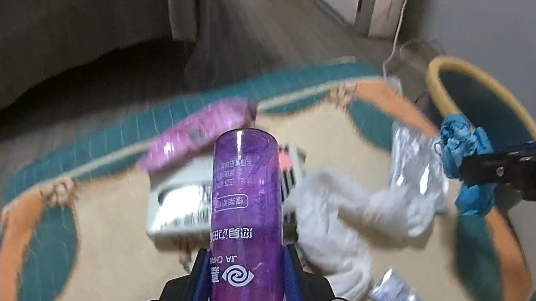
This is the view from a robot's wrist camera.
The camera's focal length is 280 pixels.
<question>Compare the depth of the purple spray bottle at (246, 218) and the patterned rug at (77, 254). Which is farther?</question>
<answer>The patterned rug.</answer>
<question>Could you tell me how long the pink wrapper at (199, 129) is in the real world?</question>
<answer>About 113 millimeters.</answer>
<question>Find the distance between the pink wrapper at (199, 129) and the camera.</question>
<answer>About 231 millimeters.</answer>
